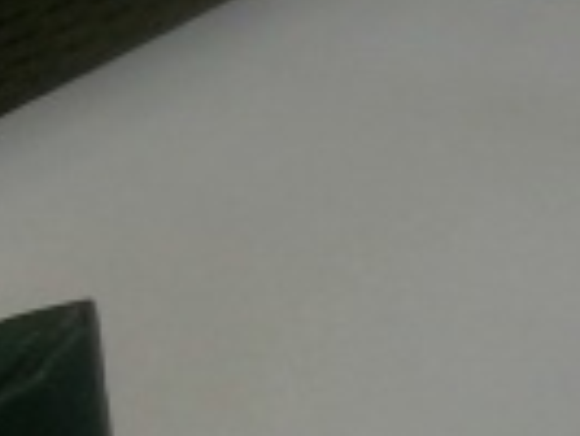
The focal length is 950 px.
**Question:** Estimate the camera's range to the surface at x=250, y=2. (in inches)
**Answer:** The depth is 21.7 in.

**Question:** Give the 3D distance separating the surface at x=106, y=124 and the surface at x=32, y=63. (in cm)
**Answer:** Somewhere around 5.8 cm.

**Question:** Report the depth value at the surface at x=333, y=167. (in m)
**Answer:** Estimated at 0.371 m.

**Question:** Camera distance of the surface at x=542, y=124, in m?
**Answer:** About 0.366 m.

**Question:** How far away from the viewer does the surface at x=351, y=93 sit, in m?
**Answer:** The camera is 0.427 m from the surface at x=351, y=93.

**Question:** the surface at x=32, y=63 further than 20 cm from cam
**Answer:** yes

